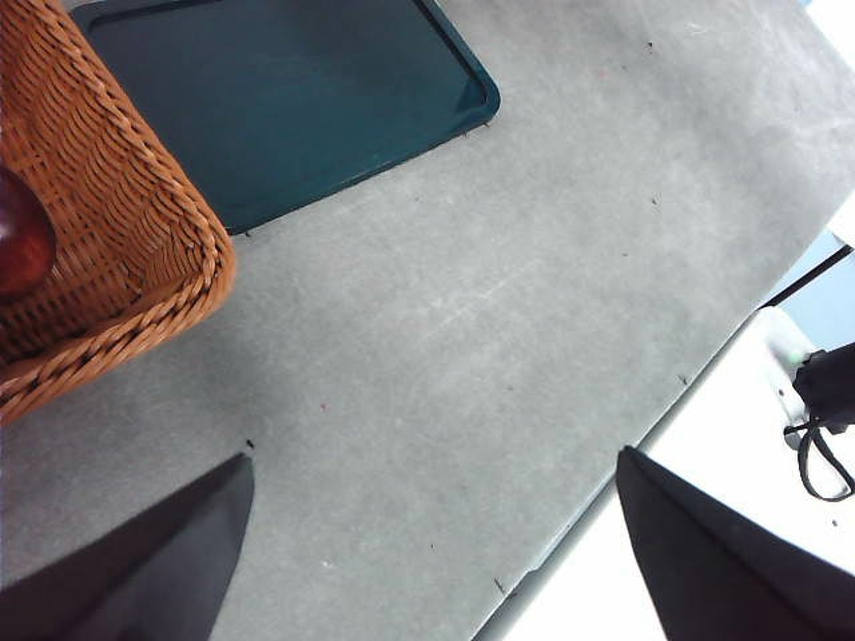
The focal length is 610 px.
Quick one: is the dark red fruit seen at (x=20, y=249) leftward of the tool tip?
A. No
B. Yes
B. Yes
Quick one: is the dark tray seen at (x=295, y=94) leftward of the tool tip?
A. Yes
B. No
A. Yes
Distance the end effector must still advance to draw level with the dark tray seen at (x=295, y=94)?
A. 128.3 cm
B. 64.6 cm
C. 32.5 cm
C. 32.5 cm
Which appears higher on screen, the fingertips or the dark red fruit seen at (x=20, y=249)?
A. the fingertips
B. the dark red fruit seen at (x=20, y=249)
B. the dark red fruit seen at (x=20, y=249)
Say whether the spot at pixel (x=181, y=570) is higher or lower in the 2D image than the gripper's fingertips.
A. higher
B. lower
B. lower
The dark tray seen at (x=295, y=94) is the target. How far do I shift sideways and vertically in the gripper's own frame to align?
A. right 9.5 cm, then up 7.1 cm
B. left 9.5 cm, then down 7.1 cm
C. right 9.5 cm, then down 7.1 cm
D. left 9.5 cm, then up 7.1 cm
D. left 9.5 cm, then up 7.1 cm
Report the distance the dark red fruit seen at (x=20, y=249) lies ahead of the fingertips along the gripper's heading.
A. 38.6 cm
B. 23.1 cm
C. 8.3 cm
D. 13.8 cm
D. 13.8 cm
